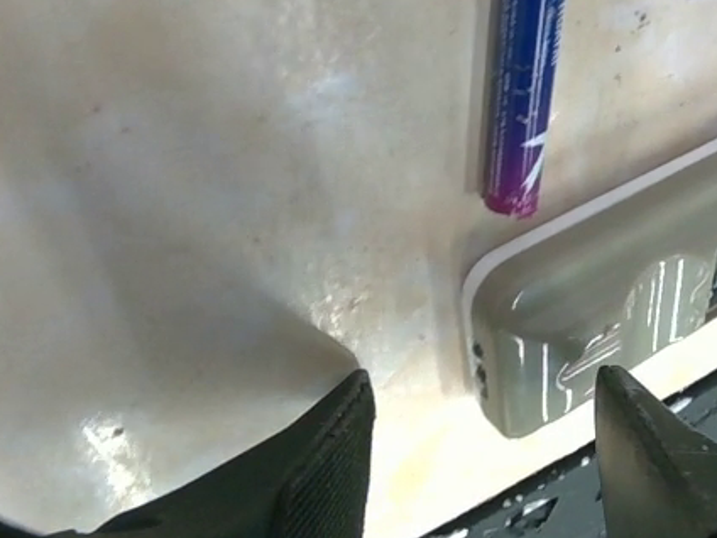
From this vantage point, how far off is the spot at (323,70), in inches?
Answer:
4.5 inches
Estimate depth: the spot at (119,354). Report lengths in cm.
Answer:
12.2 centimeters
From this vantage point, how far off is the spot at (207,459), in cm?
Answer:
14.3 centimeters
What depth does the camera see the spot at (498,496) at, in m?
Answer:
0.205 meters
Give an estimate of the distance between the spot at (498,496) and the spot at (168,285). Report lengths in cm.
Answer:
12.6 centimeters
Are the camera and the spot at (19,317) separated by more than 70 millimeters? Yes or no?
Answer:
Yes
